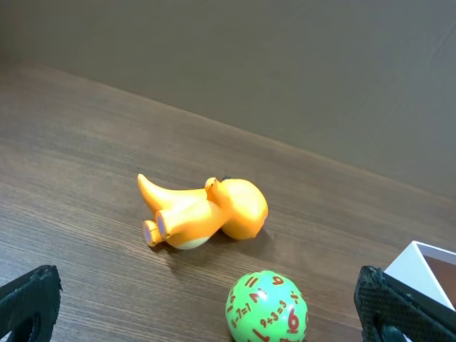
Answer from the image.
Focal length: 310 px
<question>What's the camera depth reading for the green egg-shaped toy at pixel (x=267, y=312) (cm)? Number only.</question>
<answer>22.4</answer>
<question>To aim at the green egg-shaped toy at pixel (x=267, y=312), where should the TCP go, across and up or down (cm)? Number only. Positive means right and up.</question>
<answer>(4.2, -11.8)</answer>
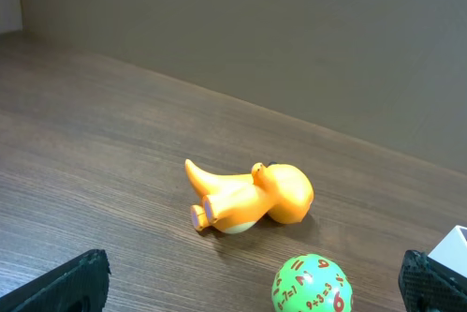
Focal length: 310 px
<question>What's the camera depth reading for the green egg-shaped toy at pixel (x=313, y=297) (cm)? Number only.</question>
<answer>22.4</answer>
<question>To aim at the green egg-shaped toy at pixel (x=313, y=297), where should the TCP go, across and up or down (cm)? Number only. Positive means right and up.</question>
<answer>(4.2, -11.9)</answer>
